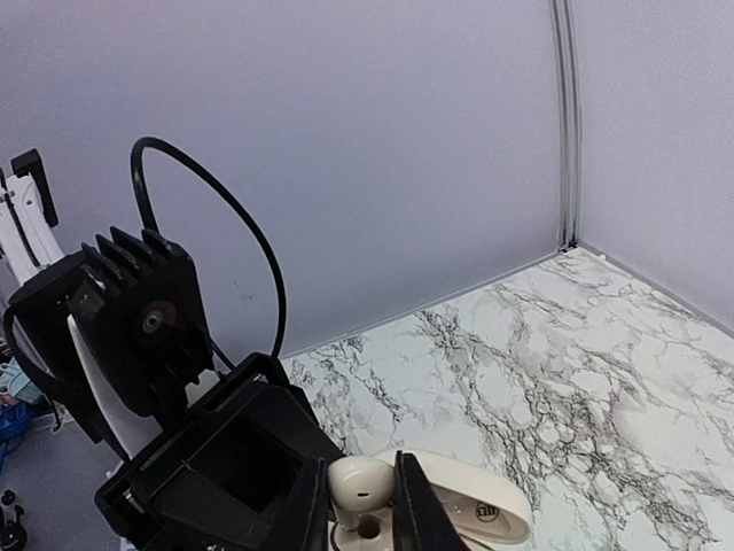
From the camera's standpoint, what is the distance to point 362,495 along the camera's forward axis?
0.085 meters

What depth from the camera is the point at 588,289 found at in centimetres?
56.7

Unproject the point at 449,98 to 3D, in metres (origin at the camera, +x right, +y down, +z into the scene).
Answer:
(0.143, -0.273, 0.569)

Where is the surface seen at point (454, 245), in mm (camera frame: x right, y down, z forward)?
(170, -49, 680)

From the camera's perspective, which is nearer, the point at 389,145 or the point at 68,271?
the point at 68,271

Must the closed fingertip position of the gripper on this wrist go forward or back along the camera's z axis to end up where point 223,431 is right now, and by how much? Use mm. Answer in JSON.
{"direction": "forward", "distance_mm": 40}

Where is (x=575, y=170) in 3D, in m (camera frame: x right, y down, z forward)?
(0.426, -0.200, 0.678)

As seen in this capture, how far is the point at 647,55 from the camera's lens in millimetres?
427

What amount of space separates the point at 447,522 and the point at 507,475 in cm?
34.5

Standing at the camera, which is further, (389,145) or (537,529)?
(389,145)

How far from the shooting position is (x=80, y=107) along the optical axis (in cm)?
40.2

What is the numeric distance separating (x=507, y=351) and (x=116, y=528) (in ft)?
1.595

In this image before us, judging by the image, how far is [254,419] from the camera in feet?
0.449

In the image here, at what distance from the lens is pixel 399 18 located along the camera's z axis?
0.493 metres

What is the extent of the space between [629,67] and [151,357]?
0.711 meters

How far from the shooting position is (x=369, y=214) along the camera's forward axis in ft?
1.979

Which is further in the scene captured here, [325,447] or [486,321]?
[486,321]

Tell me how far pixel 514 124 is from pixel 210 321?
608 millimetres

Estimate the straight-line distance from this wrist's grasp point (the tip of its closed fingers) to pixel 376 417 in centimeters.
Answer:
37.4

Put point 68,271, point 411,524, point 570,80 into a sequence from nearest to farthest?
point 411,524 < point 68,271 < point 570,80

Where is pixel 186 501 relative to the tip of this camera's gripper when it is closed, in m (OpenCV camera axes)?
(-0.058, 0.023, 0.014)

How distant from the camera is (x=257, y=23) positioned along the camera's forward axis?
438 mm

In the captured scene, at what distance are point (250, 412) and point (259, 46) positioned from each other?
479 mm

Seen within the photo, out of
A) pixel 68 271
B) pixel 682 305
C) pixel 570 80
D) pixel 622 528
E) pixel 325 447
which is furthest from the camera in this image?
pixel 570 80

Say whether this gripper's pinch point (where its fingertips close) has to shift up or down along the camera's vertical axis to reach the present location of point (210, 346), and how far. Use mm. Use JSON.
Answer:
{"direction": "up", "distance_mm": 28}

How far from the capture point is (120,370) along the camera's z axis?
0.094 m

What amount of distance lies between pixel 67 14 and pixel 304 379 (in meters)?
0.603
